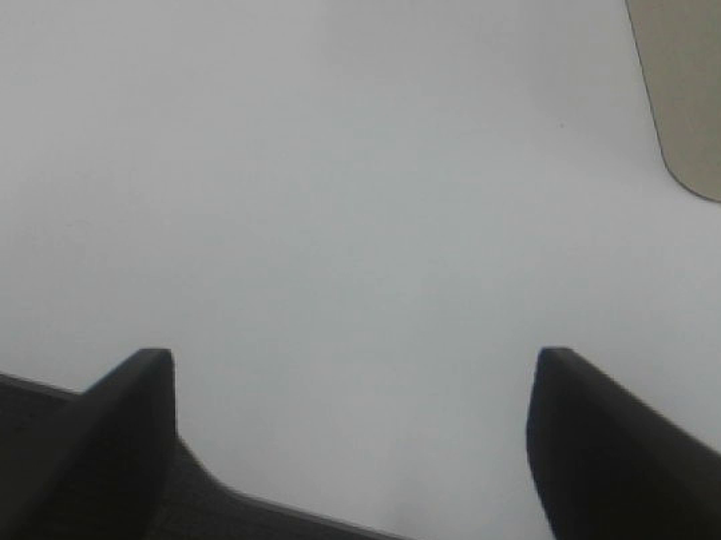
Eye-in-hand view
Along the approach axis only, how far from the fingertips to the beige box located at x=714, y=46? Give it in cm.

29.4

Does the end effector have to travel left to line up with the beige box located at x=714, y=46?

nope

